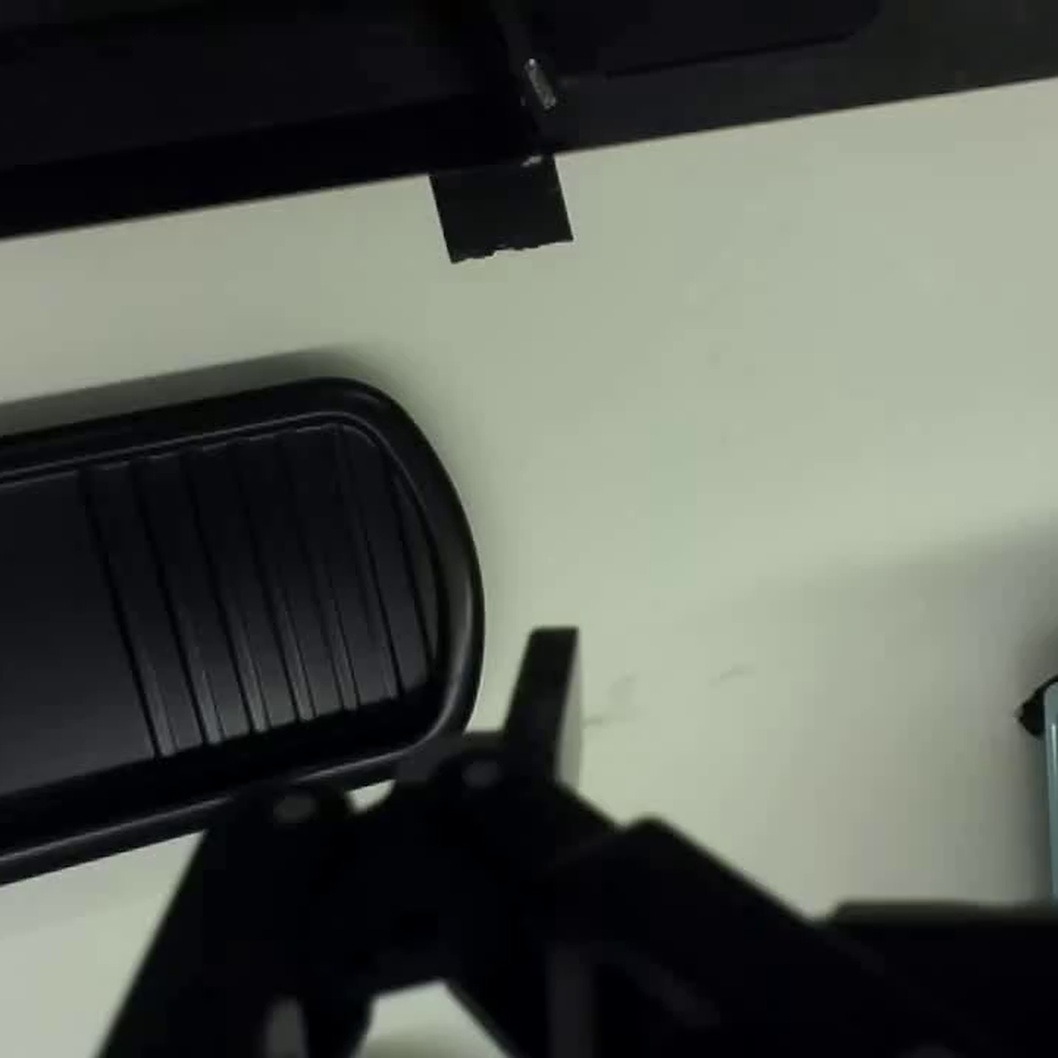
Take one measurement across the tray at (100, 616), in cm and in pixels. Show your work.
Actual span ≈ 15.5 cm
Edge pixels: (51, 430), (126, 849)
Span in pixels = √((126 - 51)² + (849 - 430)²) = 426 px
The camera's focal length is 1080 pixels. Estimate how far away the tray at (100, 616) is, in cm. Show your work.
Distance = focal length × actual span / span in pixels = 1080 × 15.5 / 426 = 39.3 cm
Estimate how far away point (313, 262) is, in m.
0.408
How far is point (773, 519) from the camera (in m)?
0.467
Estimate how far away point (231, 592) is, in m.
0.413
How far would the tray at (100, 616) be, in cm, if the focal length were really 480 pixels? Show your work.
Distance = focal length × actual span / span in pixels = 480 × 15.5 / 426 = 17.5 cm
